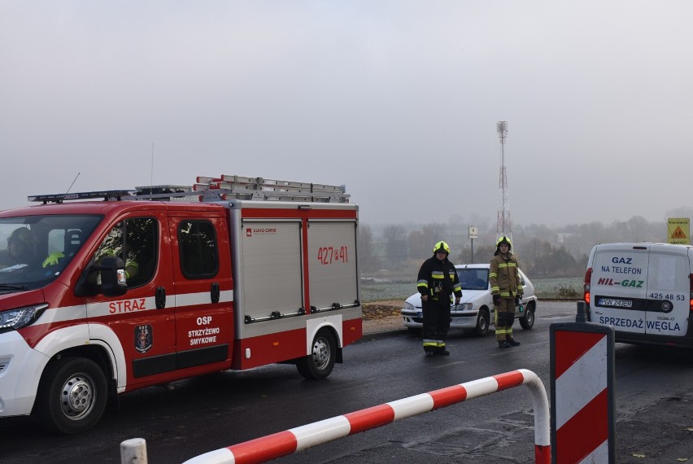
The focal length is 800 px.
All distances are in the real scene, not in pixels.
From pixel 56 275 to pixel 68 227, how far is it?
0.71 meters

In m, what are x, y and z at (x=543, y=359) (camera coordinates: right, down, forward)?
(3.18, 2.05, 12.94)

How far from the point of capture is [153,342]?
8469 mm

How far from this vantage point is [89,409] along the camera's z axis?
784 cm

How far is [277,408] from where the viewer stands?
29.8 ft

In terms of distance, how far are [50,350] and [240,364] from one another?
8.51ft

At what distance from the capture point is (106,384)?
26.4 ft

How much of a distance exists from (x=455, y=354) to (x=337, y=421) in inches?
413

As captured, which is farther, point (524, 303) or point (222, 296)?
point (524, 303)

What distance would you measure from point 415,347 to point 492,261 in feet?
6.97

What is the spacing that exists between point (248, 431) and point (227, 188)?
128 inches

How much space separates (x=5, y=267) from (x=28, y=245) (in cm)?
34

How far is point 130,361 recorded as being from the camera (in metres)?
8.22

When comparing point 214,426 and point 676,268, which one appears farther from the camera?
point 676,268

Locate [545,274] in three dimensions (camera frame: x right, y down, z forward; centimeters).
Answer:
(1192, 256, 4816)

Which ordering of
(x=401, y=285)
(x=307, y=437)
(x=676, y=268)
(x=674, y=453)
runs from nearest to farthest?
(x=307, y=437) → (x=674, y=453) → (x=676, y=268) → (x=401, y=285)

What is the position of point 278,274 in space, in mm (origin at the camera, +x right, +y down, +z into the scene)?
(-859, 540, 10164)

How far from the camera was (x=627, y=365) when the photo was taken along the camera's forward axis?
41.3 ft

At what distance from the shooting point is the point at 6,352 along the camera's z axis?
7176 millimetres

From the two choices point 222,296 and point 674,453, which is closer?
point 674,453

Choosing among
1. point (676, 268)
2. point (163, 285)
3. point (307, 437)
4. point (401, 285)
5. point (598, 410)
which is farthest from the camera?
point (401, 285)

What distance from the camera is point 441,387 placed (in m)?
10.2

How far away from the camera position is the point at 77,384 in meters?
7.73
